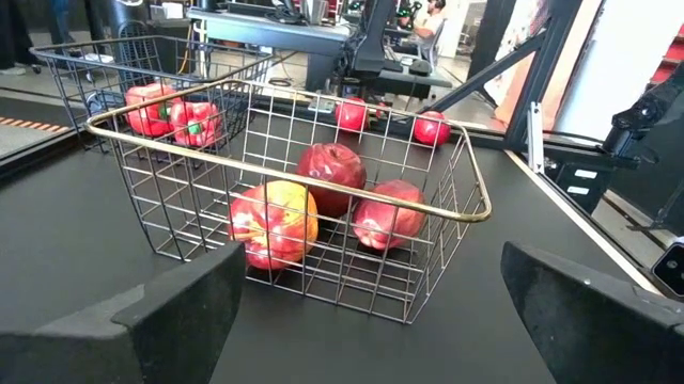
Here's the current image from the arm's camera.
<question>From the tips of the fingers, how far is it to the dark red apple located at (331,163)?</question>
<answer>9.4 inches</answer>
